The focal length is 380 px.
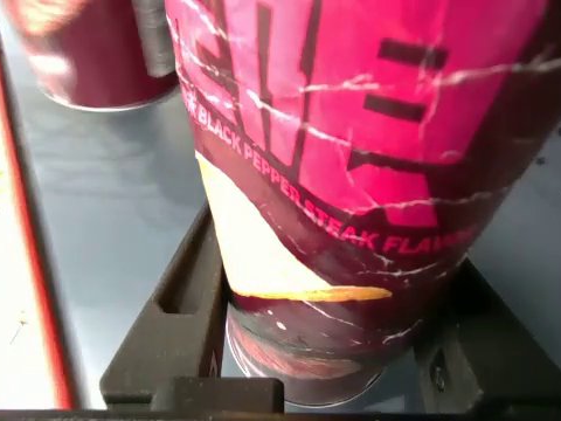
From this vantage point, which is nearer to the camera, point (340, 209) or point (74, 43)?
point (340, 209)

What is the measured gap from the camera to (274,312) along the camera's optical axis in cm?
8.3

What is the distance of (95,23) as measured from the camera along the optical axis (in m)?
0.14

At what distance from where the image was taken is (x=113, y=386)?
0.07 meters

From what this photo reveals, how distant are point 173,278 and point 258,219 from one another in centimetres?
3.4

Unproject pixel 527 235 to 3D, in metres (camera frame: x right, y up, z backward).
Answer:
(0.165, -0.017, -0.250)

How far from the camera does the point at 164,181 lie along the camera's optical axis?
10.99 inches

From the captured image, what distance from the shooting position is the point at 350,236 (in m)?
0.06

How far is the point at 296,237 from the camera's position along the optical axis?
64 millimetres

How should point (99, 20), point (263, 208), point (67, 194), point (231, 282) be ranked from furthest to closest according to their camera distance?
point (67, 194)
point (99, 20)
point (231, 282)
point (263, 208)

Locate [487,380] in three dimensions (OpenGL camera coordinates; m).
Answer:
(0.038, -0.031, -0.070)

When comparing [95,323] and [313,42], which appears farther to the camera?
[95,323]

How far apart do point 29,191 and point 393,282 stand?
28.3 cm

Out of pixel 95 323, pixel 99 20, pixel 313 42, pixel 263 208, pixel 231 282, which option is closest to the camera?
pixel 313 42

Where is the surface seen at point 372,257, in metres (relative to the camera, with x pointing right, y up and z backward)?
(0.015, -0.008, -0.063)

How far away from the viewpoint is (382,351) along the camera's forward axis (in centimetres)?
8.9

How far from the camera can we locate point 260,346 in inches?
3.85

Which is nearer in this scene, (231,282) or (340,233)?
(340,233)

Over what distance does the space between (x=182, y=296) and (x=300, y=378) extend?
0.04 metres

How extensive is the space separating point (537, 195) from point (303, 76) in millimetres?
286

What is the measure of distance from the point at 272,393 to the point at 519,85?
5.7cm

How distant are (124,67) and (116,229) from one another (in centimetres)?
13.1

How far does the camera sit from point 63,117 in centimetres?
32.4
